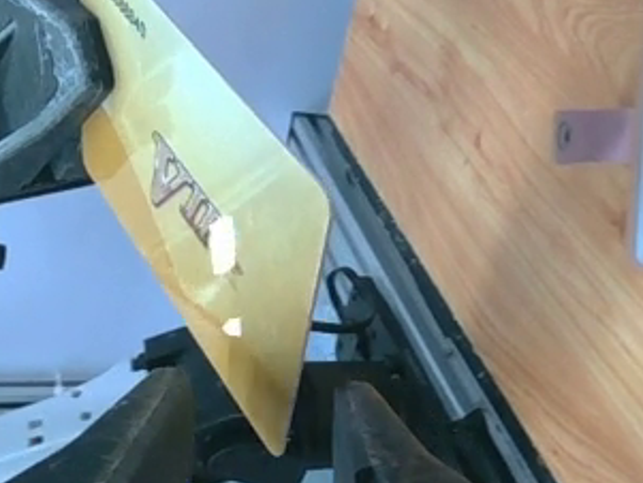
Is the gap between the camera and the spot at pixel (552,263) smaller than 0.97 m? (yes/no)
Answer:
Yes
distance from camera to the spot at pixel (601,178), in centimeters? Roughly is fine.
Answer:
39 cm or so.
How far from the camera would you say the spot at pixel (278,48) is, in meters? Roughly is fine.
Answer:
It's roughly 0.72 m from the lens.
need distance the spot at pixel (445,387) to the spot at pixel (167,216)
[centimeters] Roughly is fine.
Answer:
approx 37 cm
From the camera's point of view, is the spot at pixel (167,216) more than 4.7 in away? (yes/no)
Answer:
Yes
